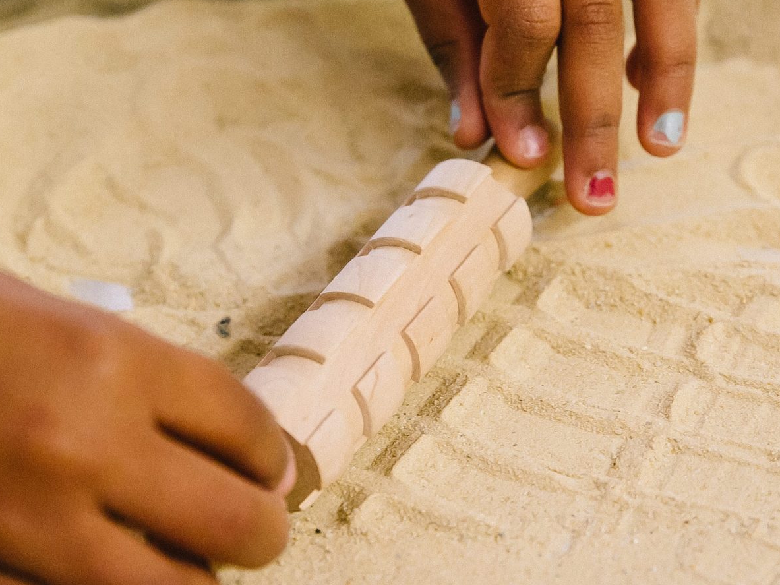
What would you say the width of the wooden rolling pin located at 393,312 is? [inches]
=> 1.2 in.
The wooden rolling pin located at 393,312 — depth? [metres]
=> 0.430 m.
